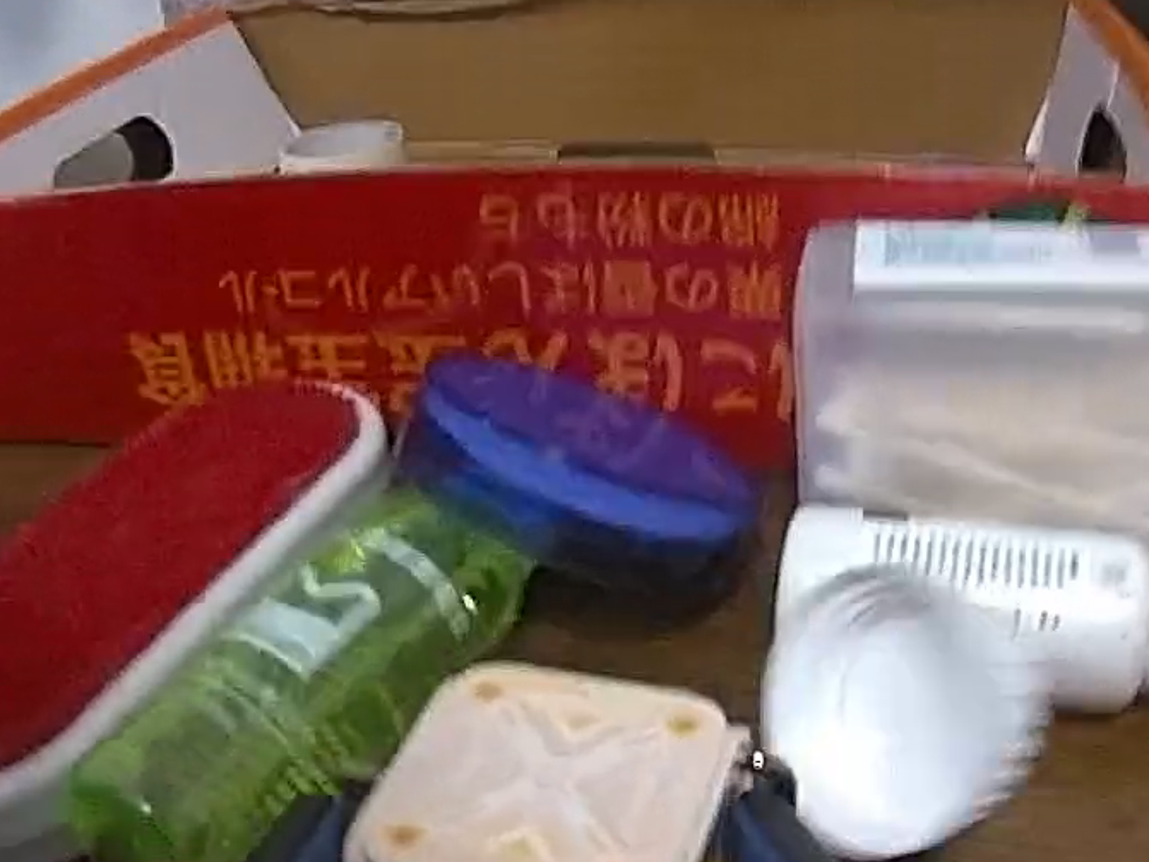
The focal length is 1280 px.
**Question:** If the white spray bottle located at x=1048, y=580 stays put and the blue lid is nudged sideways toward it, is the blue lid nudged left or right?
**Answer:** right

**Question:** Which way do you tap the white spray bottle located at x=1048, y=580, right or left in this view, to close the gap between it and the blue lid?
**Answer:** left

